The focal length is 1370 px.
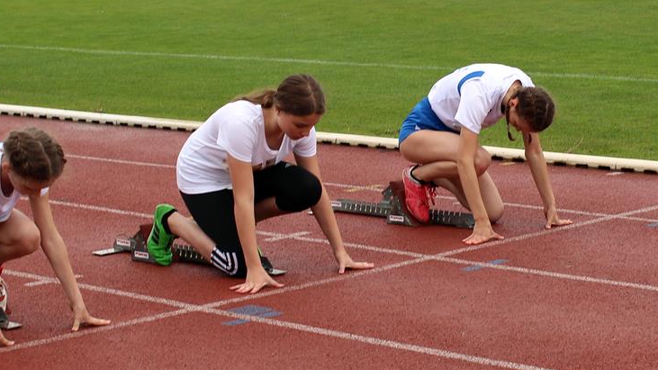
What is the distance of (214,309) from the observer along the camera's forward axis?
669 cm

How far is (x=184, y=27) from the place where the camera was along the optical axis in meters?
20.8

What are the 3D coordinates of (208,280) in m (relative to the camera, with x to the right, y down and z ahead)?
(-0.64, 0.51, 7.30)

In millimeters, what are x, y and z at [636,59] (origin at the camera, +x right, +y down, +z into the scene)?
(3535, -1438, 15910)

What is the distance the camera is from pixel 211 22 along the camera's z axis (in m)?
21.3

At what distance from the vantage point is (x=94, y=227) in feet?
28.3

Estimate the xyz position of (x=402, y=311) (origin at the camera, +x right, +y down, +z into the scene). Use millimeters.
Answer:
(356, 609, 6650)

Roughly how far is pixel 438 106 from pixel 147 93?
6.62m

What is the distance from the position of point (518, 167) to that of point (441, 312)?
3907mm

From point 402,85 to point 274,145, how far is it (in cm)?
759

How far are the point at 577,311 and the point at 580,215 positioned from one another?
87.8 inches

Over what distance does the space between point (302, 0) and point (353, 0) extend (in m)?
0.98

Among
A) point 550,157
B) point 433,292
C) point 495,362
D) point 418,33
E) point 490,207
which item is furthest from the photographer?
point 418,33

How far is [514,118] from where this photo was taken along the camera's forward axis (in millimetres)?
7589

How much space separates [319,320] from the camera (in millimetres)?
6501

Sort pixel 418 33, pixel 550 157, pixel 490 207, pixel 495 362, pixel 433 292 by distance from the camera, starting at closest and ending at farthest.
1. pixel 495 362
2. pixel 433 292
3. pixel 490 207
4. pixel 550 157
5. pixel 418 33

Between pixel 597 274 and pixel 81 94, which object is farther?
pixel 81 94

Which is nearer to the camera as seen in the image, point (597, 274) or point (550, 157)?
point (597, 274)

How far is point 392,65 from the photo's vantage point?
52.8ft

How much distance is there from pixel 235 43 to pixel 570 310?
490 inches

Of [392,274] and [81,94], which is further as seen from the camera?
[81,94]

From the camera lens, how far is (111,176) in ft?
33.6

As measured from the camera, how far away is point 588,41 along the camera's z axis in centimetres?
1763
